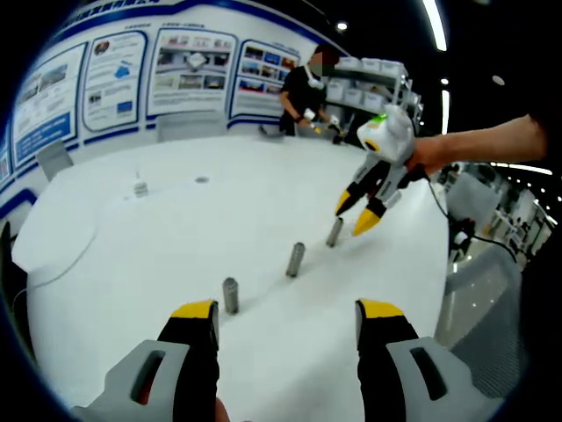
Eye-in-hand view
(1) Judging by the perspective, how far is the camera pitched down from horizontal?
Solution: 31°
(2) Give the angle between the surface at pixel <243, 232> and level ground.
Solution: 0°
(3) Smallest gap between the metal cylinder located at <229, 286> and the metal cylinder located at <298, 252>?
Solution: 9cm
